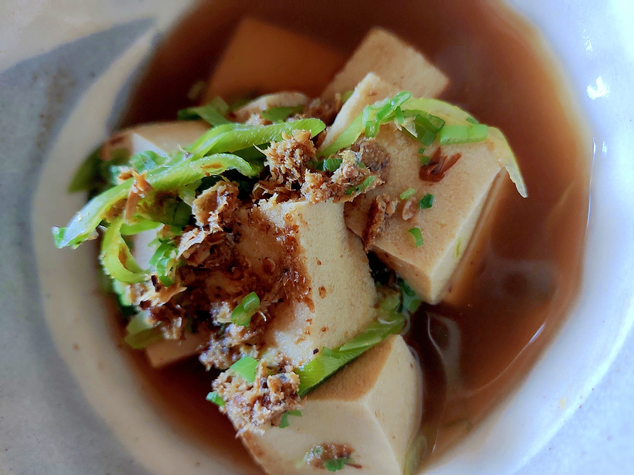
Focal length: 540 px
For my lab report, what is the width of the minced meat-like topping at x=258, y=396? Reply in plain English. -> Maybe 15 mm.
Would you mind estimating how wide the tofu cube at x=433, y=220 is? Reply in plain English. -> Around 28 mm, I'd say.
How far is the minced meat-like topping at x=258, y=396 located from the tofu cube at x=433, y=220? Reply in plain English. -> They're about 47 mm apart.
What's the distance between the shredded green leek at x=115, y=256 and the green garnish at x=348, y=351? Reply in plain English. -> Estimated: 49 mm.
